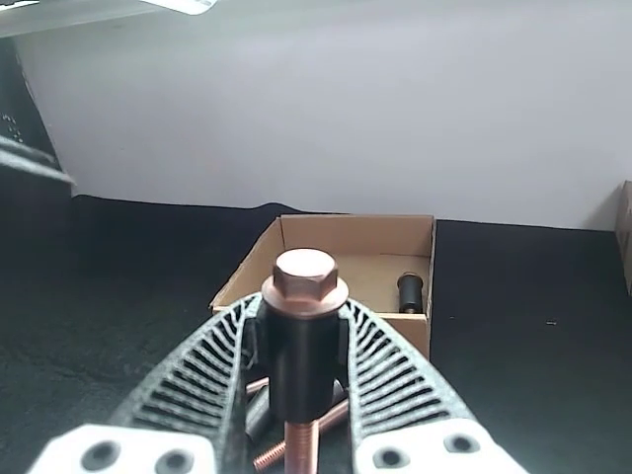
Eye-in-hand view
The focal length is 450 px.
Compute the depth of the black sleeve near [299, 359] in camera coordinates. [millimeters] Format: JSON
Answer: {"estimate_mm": 121}
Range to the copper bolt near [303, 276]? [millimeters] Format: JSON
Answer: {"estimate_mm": 117}
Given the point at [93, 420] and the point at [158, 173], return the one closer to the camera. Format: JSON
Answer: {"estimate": "point at [93, 420]"}
